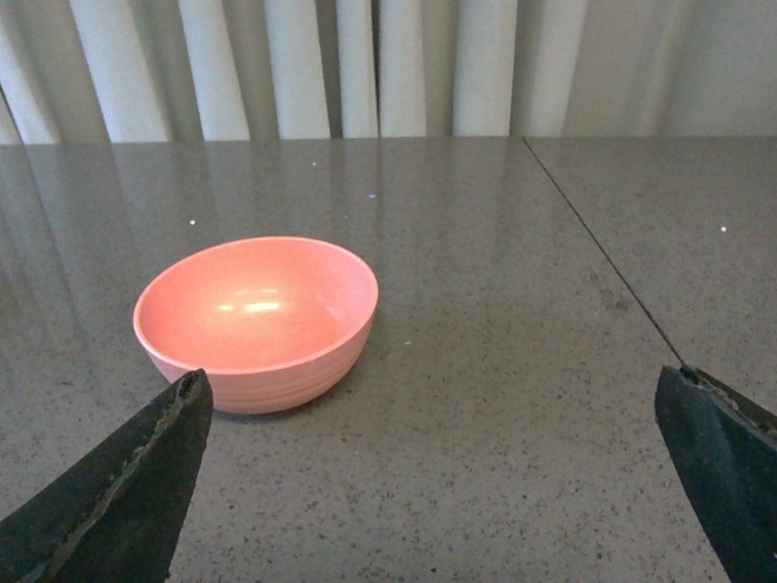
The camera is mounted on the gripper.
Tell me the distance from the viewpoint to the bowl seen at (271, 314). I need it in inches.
Maybe 15 in.
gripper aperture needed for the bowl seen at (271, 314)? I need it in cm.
Roughly 12 cm.
